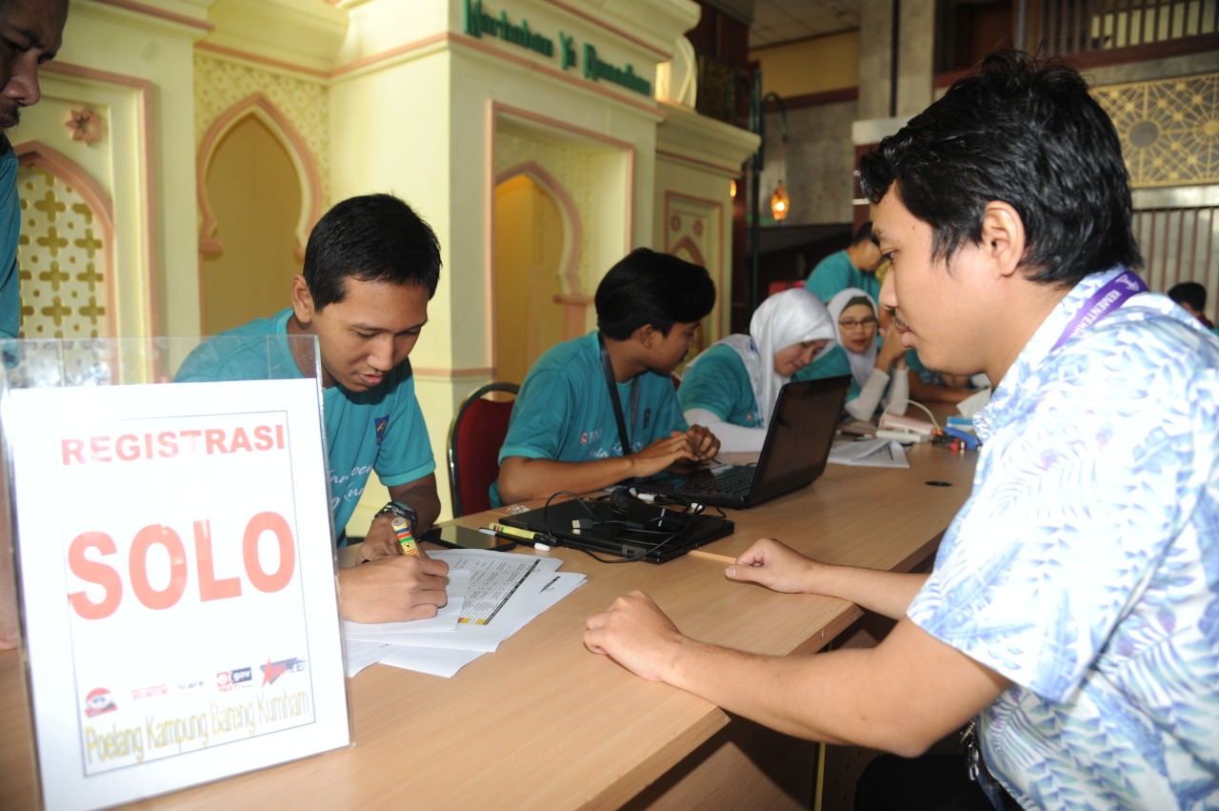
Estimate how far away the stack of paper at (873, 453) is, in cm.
287.5
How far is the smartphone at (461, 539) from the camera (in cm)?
169.1
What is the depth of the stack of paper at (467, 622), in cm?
124.0
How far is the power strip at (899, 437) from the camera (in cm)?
327.7
